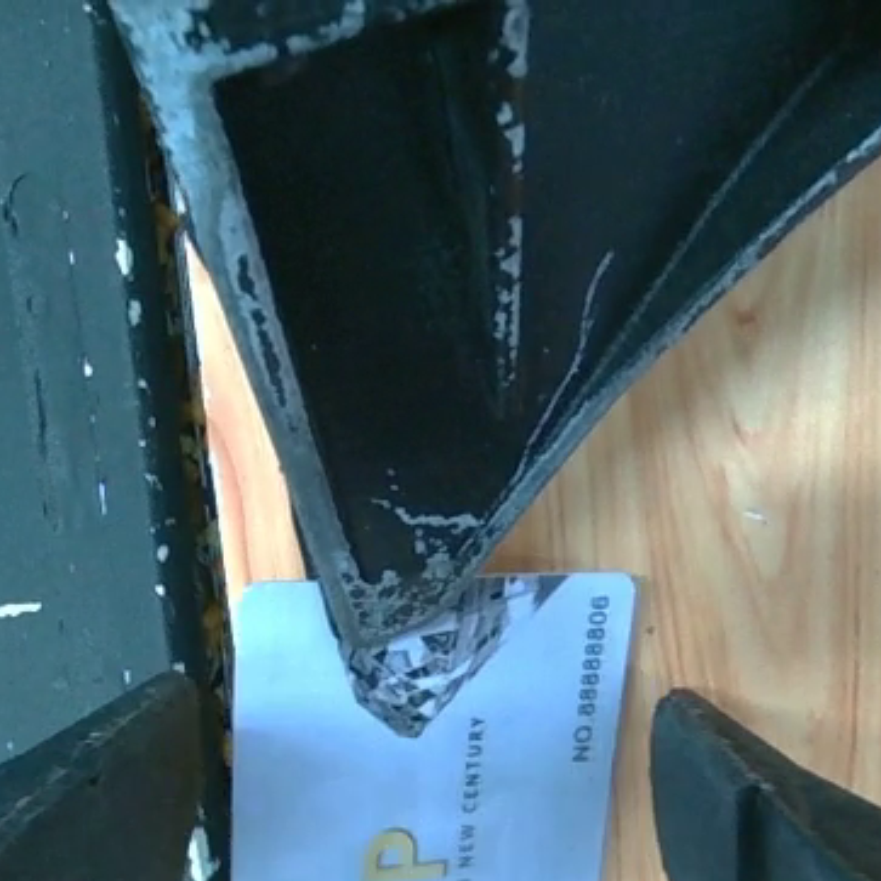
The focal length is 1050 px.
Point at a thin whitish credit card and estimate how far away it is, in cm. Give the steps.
Position in the image: (413, 838)
Endpoints: (236, 859), (601, 863)
Apparent size = √((601 - 236)² + (863 - 859)²) = 365 px
Physical size ≈ 5.4 cm
Distance from the camera = focal length × physical size / apparent size = 1050 × 5.4 / 365 = 15.5 cm
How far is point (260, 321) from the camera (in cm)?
8.0
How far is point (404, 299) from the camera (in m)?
0.091
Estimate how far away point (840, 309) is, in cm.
13.8
